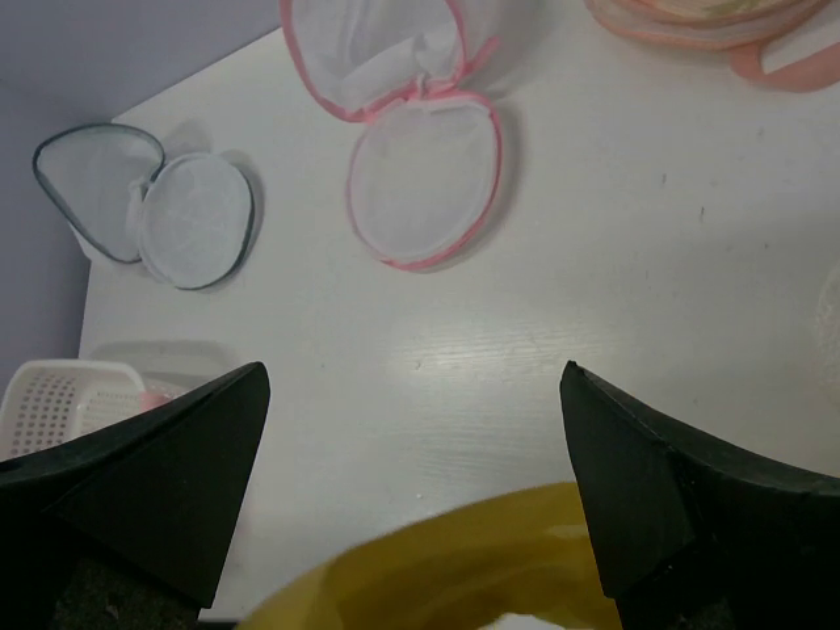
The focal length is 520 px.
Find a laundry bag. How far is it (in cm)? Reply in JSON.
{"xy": [176, 217], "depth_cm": 61.8}
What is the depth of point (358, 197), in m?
0.483
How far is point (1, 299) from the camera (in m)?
0.722
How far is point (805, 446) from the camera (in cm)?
28.9
